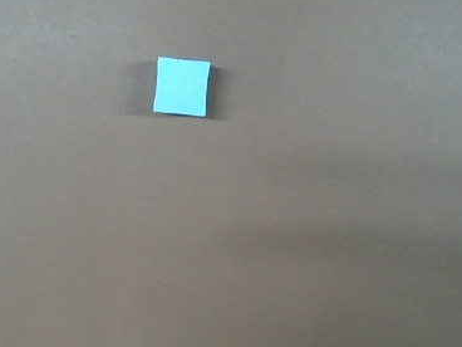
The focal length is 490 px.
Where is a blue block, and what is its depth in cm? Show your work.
Position in the image: (181, 89)
Opposite edges: (179, 113), (184, 61)
Span in pixels = √((184 − 179)² + (113 − 61)²) = 52 px
Physical span ≈ 5.8 cm
Depth = focal length × physical span ÷ span in pixels = 490 × 5.8 ÷ 52 = 54.7 cm
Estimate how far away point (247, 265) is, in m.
0.649
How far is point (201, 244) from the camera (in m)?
0.644
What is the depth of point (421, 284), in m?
0.648
